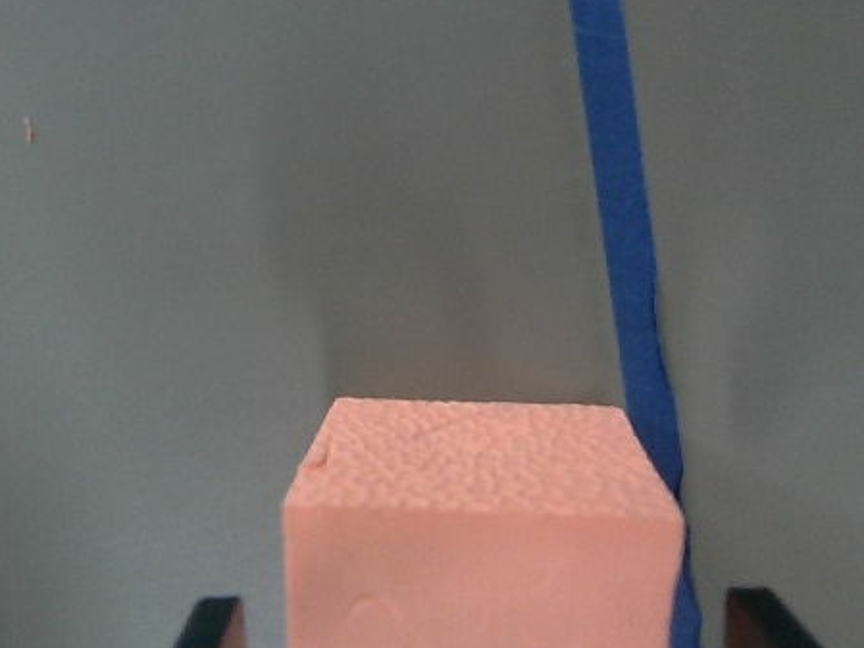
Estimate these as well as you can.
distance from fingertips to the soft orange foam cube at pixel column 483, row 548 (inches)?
The gap between the jaw tips and the soft orange foam cube at pixel column 483, row 548 is about 1.6 in.
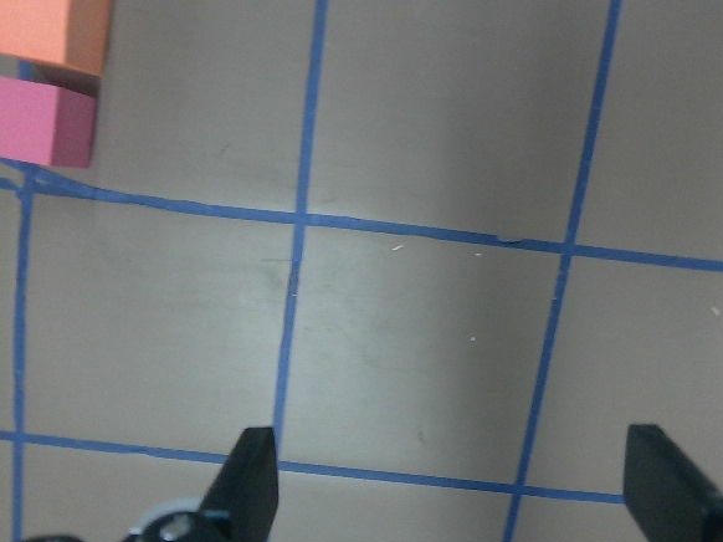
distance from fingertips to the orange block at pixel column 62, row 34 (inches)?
The gap between the jaw tips and the orange block at pixel column 62, row 34 is about 17.1 in.
